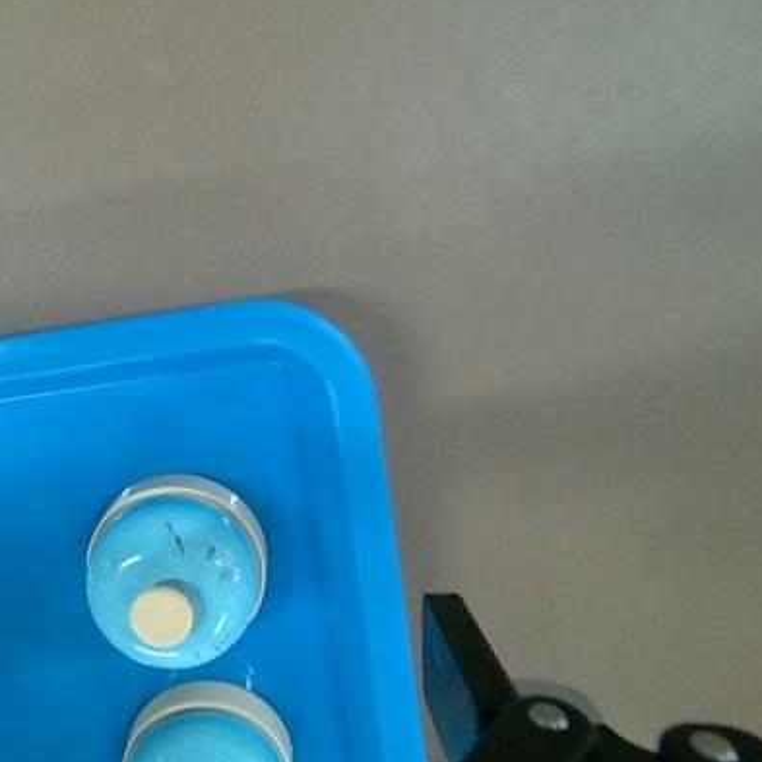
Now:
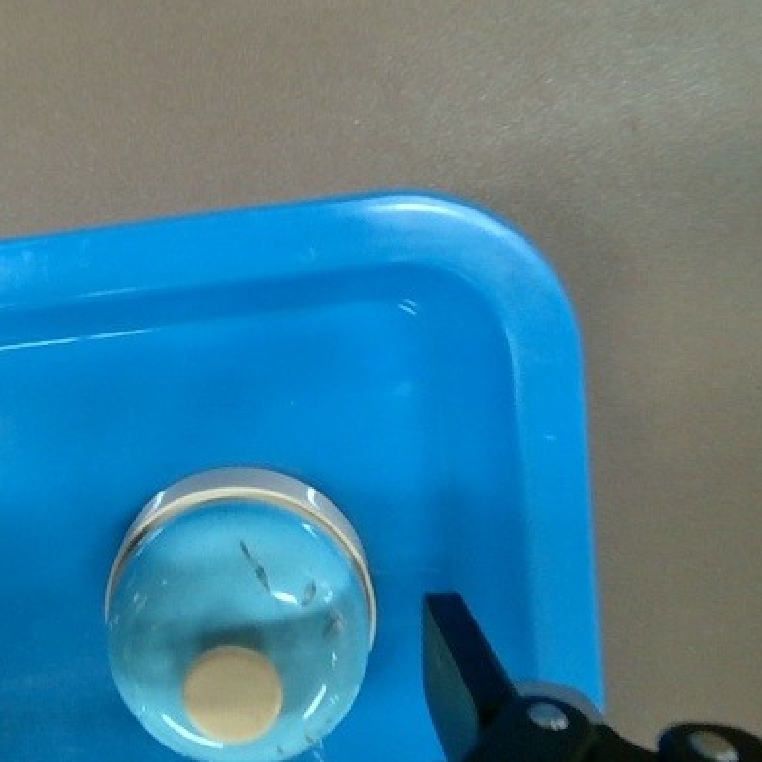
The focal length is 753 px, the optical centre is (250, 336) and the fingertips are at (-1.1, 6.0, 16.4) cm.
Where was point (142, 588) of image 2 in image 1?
[107, 554]
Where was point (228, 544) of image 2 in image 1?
[159, 525]
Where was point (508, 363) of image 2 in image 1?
[331, 408]
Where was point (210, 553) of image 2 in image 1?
[147, 531]
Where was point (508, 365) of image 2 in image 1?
[331, 409]
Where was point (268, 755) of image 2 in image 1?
[190, 658]
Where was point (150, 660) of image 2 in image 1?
[112, 600]
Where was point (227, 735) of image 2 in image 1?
[160, 643]
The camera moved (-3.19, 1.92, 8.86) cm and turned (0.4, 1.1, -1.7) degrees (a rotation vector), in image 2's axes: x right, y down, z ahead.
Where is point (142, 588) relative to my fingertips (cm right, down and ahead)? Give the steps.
In image 1: (107, 554)
Lens distortion: small
Without the rotation = (107, 554) rotated by (-0.4, -1.1, 1.7) degrees = (85, 556)
Shift in x = 85 - 142 = -57 px
Pixels from centre = 85 - 250 = -165 px
Depth = (focal length · move right - pixels from centre · move ahead) / shift = (753 · (-3.19) - (-165) · 8.86) / (-57) = (-2402.07 - (-1461.9)) / (-57) = -940.17 / (-57) = 16.5 cm
Right of the camera = (x - centre x) · depth / focal length = (142 - 250) · 16.5 / 753 = -2.4 cm
Down from the camera = (y - centre y) · depth / focal length = (588 - 336) · 16.5 / 753 = 5.5 cm
Offset = (right, down, depth) - fingertips = (-2.4, 5.5, 16.5) - (-1.1, 6.0, 16.4) = (-1.3, -0.5, 0.1) cm
Between the fingers? yes
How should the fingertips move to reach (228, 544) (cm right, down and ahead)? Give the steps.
In image 1: (159, 525)
Lens distortion: small
Without the rotation = (159, 525) rotated by (-0.4, -1.1, 1.7) degrees = (138, 528)
Shift in x = 138 - 228 = -90 px
Pixels from centre = 138 - 250 = -112 px
Depth = (focal length · move right - pixels from centre · move ahead) / shift = (753 · (-3.19) - (-112) · 8.86) / (-90) = (-2402.07 - (-992.32)) / (-90) = -1409.75 / (-90) = 15.7 cm
Right of the camera = (x - centre x) · depth / focal length = (228 - 250) · 15.7 / 753 = -0.5 cm
Down from the camera = (y - centre y) · depth / focal length = (544 - 336) · 15.7 / 753 = 4.3 cm
Offset = (right, down, depth) - fingertips = (-0.5, 4.3, 15.7) - (-1.1, 6.0, 16.4) = (0.6, -1.7, -0.7) cm
Between the fingers? maybe
